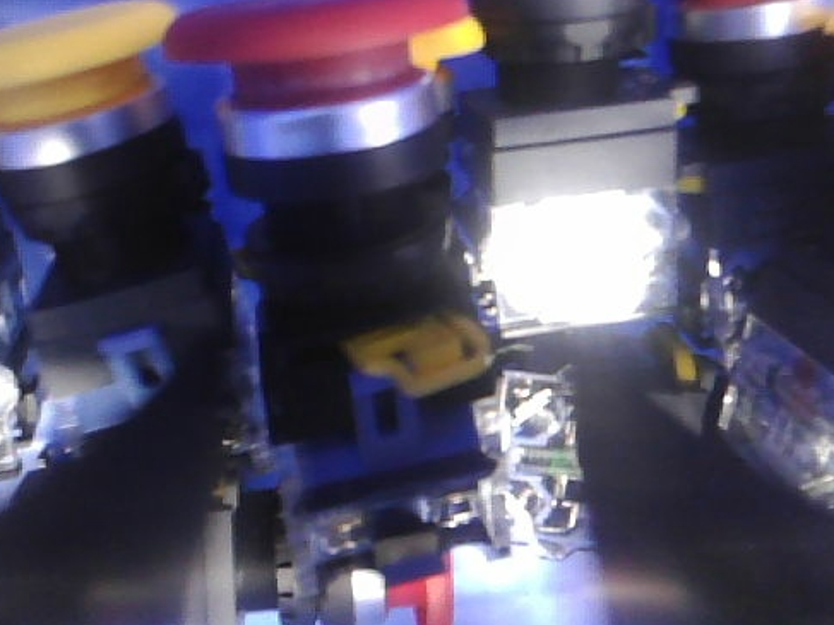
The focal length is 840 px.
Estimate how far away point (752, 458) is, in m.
0.135
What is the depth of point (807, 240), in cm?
13.3
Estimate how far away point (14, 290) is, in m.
0.135
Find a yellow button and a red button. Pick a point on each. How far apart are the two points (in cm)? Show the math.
Yellow button: pixel (64, 65), depth ≈ 11.4 cm
Red button: pixel (329, 45), depth ≈ 10.2 cm
Offset in the image plane ≈ 3.7 cm
Depth offset = 11.4 − 10.2 = 1.2 cm
Distance = √(offset in the image plane² + depth offset²) = √(3.7² + 1.2²) = 3.9 cm
